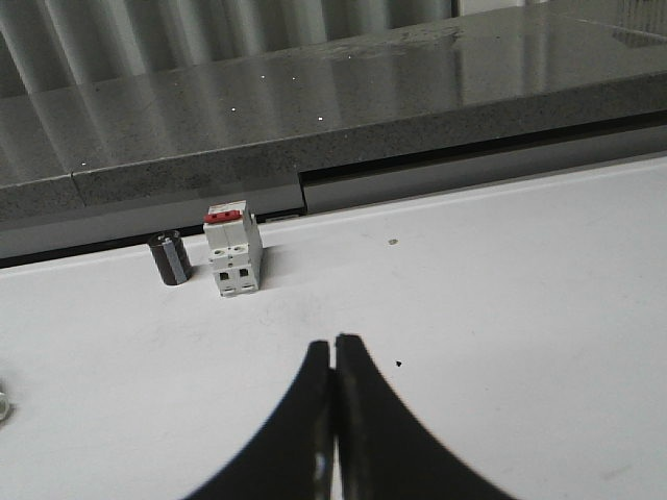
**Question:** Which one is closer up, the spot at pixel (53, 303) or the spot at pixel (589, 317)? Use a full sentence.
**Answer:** Of the spot at pixel (589, 317) and the spot at pixel (53, 303), the one nearer the lens is the spot at pixel (589, 317).

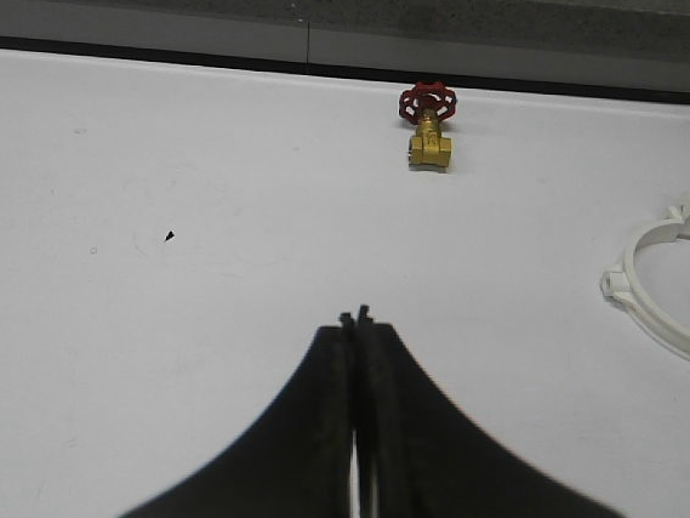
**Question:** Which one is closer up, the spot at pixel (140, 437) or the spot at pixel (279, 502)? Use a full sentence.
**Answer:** Of the spot at pixel (279, 502) and the spot at pixel (140, 437), the one nearer the lens is the spot at pixel (279, 502).

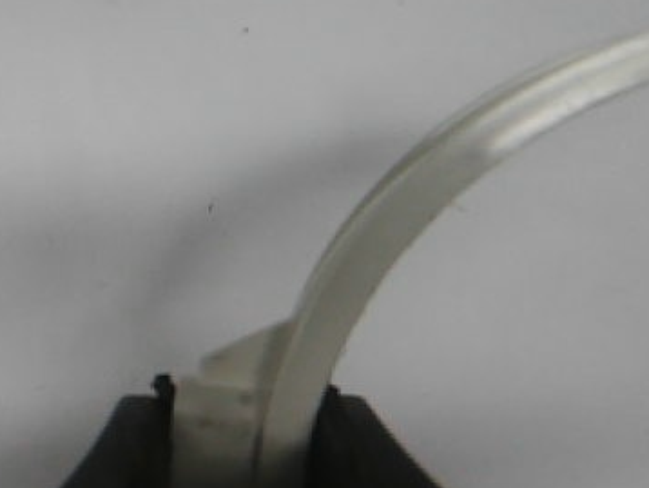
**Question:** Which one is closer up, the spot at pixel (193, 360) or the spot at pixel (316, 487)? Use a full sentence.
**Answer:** Of the spot at pixel (316, 487) and the spot at pixel (193, 360), the one nearer the lens is the spot at pixel (316, 487).

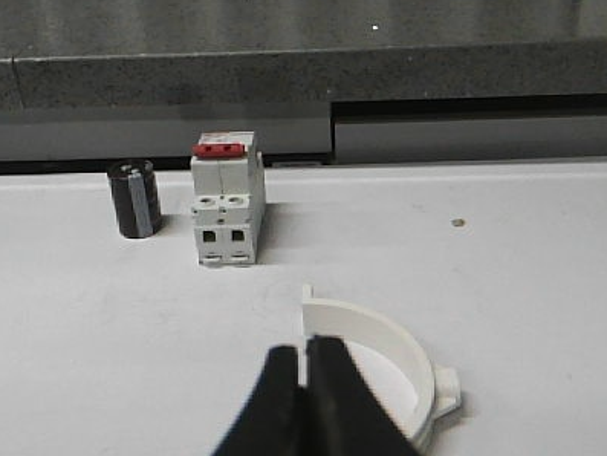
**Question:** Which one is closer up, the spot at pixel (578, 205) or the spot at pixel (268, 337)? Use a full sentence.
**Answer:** Of the spot at pixel (268, 337) and the spot at pixel (578, 205), the one nearer the lens is the spot at pixel (268, 337).

